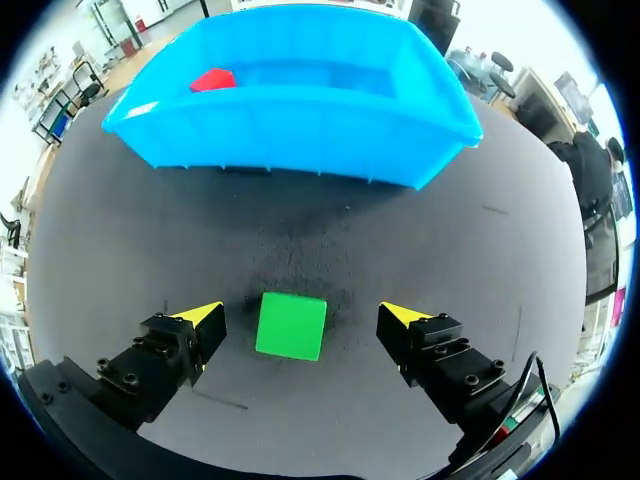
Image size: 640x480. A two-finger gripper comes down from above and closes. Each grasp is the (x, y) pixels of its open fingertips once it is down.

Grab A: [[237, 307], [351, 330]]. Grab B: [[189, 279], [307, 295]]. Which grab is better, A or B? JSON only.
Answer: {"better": "A", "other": "finger_hits_object"}

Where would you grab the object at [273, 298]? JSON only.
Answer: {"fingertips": [[247, 312], [340, 327]]}

